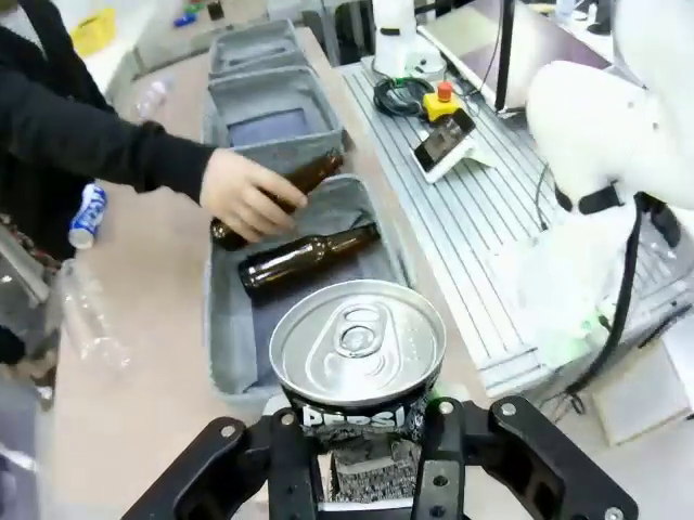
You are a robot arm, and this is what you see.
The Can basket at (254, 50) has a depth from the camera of 97 centimetres.
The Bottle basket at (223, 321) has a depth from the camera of 45 centimetres.
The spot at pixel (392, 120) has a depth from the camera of 94 centimetres.
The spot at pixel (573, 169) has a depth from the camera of 37 centimetres.
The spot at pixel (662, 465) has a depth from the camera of 92 centimetres.
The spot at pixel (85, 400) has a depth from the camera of 45 centimetres.
